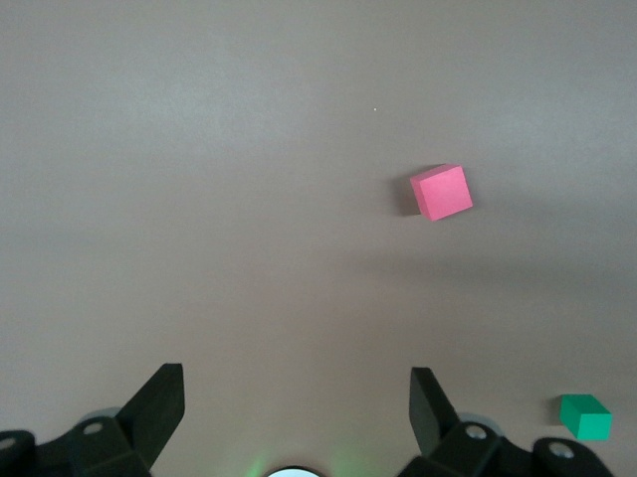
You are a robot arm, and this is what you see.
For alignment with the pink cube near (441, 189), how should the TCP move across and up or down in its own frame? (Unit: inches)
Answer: It's 6.7 in to the right and 4.0 in up in the gripper's frame.
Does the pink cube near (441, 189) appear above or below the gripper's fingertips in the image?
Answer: The pink cube near (441, 189) appears above the gripper's fingertips in the image.
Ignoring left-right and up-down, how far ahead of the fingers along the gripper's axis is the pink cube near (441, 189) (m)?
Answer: 0.367 m from the fingertips.
